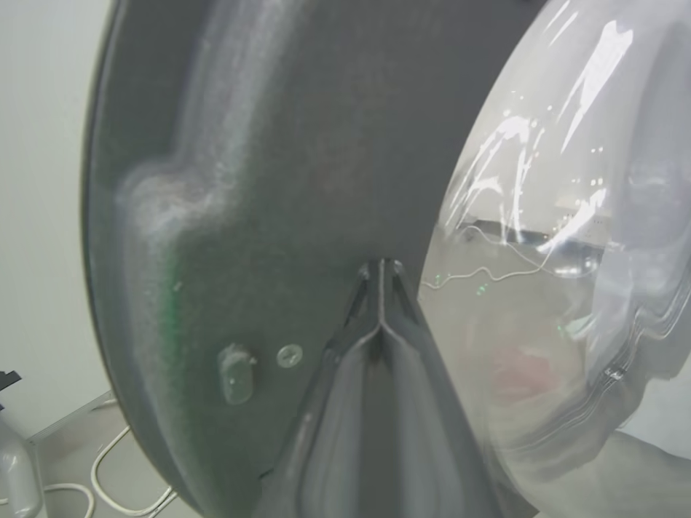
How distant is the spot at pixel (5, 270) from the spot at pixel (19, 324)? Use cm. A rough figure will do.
About 11 centimeters, straight-line.
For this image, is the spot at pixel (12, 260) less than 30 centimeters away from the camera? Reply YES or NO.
NO.
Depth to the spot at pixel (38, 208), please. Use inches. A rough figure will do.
Maybe 27 inches.
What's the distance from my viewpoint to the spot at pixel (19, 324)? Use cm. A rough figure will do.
It's about 73 centimeters away.
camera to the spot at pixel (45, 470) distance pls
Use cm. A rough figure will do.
Somewhere near 83 centimeters.
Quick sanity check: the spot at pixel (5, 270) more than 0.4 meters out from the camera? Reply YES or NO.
YES.
